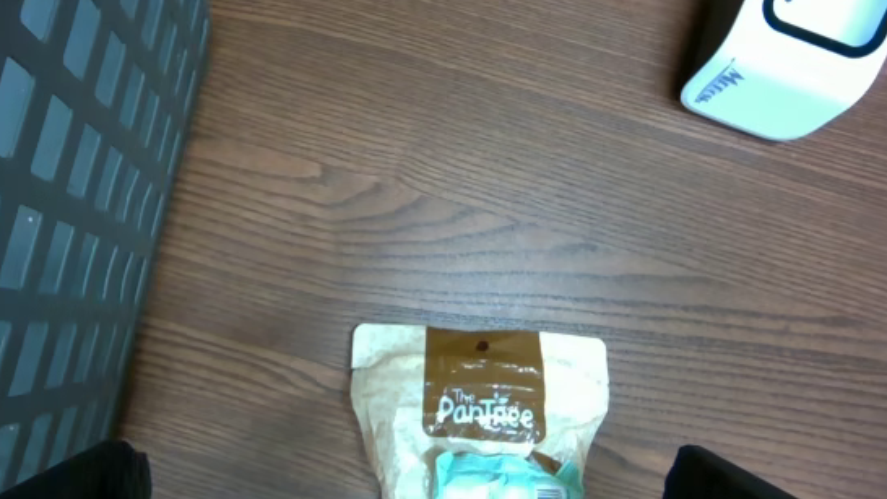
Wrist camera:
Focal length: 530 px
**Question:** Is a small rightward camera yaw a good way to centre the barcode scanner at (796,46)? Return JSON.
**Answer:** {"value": "yes"}

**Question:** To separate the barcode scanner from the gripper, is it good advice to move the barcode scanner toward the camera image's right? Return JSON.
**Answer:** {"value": "yes"}

